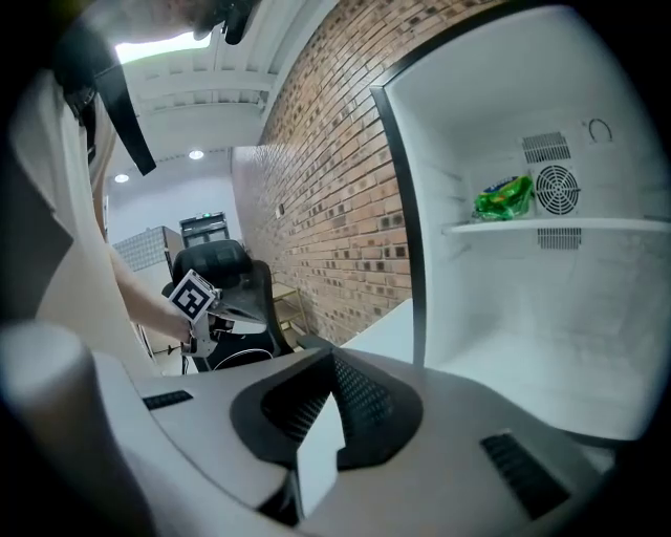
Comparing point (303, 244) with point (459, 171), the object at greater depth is point (303, 244).
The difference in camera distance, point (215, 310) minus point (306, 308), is -1.29 m.
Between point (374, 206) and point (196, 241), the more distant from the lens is point (196, 241).
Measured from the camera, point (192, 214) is 3.52 m away.
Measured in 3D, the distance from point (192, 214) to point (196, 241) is 0.81 m.
